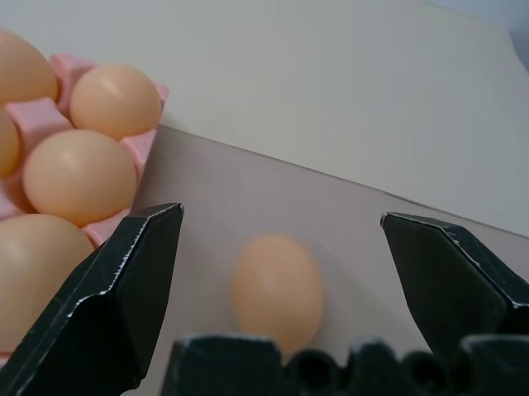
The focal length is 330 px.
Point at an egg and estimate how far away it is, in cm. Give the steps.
Pixel: (79, 176)
Edge pixels: (27, 158), (133, 194)
Apparent size = √((133 - 27)² + (194 - 158)²) = 112 px
Physical size ≈ 4.2 cm
Depth = focal length · physical size / apparent size = 330 · 4.2 / 112 = 12.4 cm
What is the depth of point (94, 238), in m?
0.115
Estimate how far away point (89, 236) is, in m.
0.115
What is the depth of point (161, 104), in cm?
16.7
